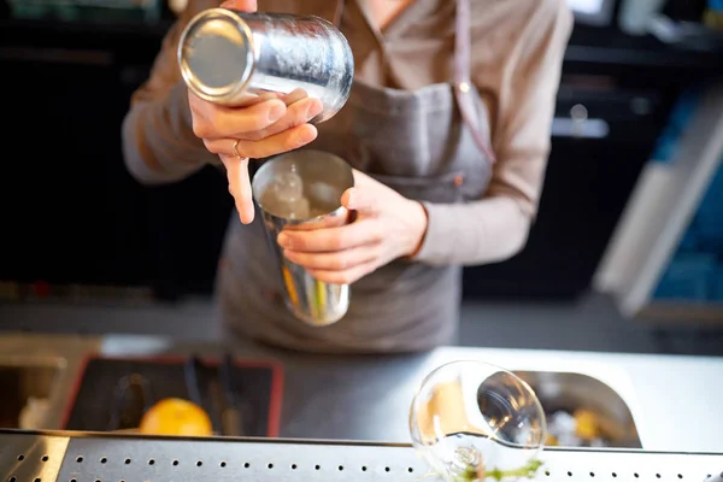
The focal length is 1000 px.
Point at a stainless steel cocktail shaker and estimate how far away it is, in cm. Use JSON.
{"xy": [265, 58], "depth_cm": 68.8}
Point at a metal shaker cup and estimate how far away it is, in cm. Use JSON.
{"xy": [305, 210], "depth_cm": 93.8}
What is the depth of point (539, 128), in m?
1.132
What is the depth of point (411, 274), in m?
1.235
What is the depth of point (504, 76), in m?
1.111
